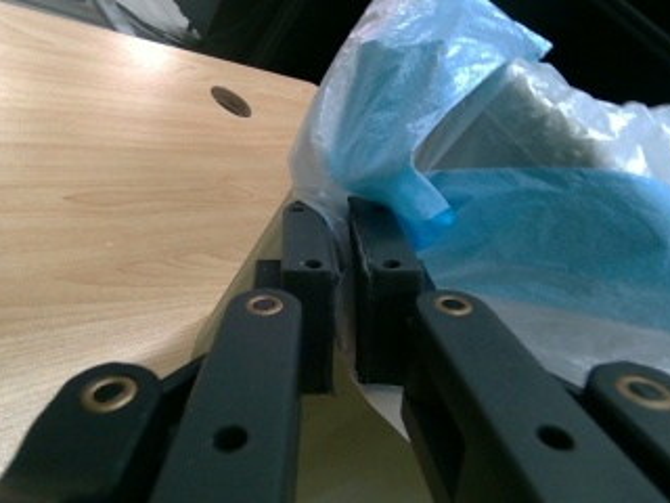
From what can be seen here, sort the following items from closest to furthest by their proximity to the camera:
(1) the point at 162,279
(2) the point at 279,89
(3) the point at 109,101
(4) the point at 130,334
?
(4) the point at 130,334
(1) the point at 162,279
(3) the point at 109,101
(2) the point at 279,89

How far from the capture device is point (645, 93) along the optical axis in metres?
1.05

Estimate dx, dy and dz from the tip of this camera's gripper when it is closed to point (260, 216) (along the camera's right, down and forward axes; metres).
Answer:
(-0.059, -0.024, 0.263)

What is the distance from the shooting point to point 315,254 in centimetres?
9.0

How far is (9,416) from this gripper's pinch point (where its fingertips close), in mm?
156

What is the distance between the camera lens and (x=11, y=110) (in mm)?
272

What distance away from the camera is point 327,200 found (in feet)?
0.40

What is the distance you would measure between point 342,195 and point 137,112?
0.992ft

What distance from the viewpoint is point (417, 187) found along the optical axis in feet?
0.37

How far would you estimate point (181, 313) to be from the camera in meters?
0.26

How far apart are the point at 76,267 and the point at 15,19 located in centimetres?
24.2

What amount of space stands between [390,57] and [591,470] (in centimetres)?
10.4

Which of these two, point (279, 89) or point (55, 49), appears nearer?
point (55, 49)

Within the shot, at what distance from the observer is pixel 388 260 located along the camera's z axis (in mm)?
88

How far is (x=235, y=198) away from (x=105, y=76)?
14.8 centimetres

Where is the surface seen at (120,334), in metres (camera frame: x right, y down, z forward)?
(-0.109, 0.042, 0.222)

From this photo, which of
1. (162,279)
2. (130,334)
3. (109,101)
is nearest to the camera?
(130,334)

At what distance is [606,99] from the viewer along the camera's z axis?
1.10 m

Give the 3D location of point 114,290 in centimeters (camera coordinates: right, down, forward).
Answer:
(-11.9, 2.1, 23.7)

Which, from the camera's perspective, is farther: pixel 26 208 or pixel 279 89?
pixel 279 89

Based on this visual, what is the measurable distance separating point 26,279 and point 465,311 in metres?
0.22

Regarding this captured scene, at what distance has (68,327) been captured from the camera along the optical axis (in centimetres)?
20.7

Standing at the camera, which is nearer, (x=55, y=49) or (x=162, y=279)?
(x=162, y=279)

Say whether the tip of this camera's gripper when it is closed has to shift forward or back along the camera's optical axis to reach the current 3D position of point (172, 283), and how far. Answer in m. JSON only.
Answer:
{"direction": "forward", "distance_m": 0.157}

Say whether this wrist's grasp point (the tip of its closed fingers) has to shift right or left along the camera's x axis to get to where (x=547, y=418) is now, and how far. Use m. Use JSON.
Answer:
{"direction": "right", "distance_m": 0.028}

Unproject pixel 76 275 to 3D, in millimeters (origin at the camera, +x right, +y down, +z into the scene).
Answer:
(-135, 13, 228)

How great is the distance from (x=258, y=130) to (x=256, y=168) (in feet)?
0.24
